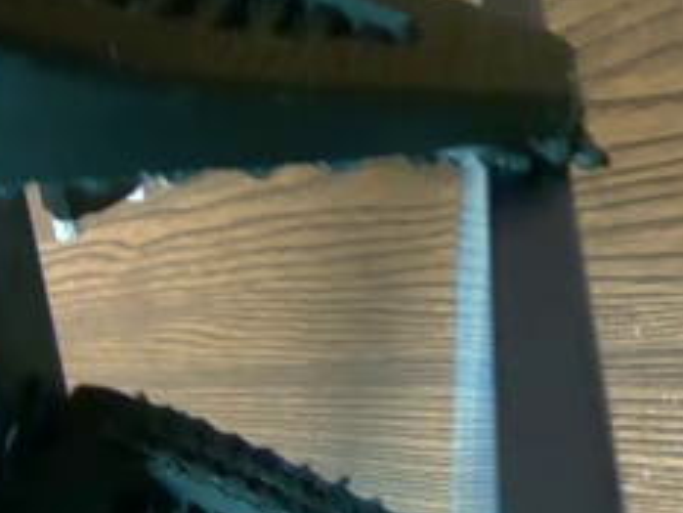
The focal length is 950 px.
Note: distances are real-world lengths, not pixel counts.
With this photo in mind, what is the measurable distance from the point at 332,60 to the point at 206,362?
35.8 centimetres

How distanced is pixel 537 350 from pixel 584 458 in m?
0.010

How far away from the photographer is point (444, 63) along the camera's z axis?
0.079m

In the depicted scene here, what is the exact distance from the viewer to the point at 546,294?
7.3 cm

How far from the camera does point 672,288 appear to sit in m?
0.241

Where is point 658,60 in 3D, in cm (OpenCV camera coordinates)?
(7.9, -4.9, 22.8)

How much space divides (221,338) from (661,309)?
212mm

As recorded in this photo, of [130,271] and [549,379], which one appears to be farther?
[130,271]

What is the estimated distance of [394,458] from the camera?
1.131ft

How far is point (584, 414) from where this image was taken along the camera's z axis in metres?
0.064

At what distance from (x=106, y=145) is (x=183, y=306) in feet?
1.176

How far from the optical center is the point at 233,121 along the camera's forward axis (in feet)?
0.242

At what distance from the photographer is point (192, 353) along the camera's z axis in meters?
0.431

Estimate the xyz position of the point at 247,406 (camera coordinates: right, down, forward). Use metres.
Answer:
(-0.037, 0.062, 0.409)

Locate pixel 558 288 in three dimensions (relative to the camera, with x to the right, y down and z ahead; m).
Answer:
(0.017, 0.003, 0.073)

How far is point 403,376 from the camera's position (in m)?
0.330

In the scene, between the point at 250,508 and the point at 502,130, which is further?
the point at 250,508

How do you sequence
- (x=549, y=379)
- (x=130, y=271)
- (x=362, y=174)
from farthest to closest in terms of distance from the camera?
(x=130, y=271)
(x=362, y=174)
(x=549, y=379)

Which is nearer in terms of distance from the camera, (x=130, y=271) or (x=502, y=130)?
(x=502, y=130)

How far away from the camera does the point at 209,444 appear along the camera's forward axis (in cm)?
15.3

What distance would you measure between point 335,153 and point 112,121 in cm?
1.6

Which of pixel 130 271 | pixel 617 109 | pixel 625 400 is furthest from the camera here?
pixel 130 271

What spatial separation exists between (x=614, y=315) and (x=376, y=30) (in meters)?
0.191
